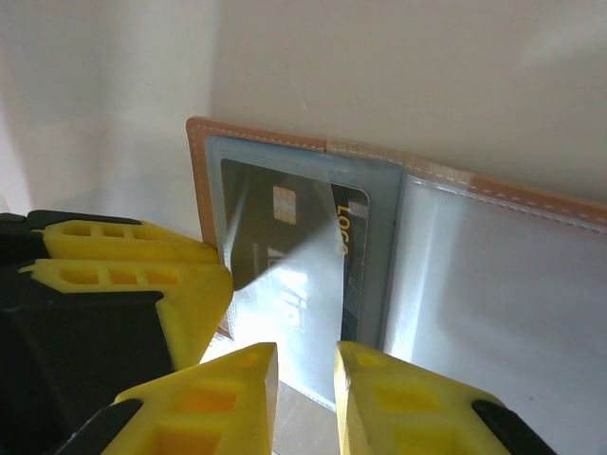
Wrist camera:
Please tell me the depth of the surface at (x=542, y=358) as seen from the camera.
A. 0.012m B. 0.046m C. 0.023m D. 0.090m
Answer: D
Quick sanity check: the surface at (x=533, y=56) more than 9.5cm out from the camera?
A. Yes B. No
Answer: B
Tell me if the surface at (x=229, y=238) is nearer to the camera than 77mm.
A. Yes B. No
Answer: B
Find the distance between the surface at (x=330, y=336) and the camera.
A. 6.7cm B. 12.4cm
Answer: B
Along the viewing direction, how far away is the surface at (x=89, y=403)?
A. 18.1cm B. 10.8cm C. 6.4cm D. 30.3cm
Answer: B
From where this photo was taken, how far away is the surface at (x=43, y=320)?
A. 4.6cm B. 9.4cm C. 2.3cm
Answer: B
